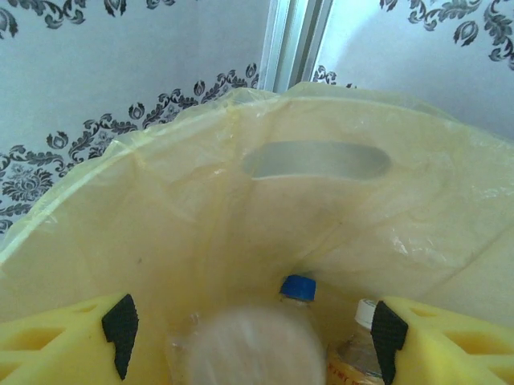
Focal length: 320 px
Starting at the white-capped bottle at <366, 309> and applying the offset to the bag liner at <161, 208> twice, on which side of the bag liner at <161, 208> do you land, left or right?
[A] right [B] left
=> B
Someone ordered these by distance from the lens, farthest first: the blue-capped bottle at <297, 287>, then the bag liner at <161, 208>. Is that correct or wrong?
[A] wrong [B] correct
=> B
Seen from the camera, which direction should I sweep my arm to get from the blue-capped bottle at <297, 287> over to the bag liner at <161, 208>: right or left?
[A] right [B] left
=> B
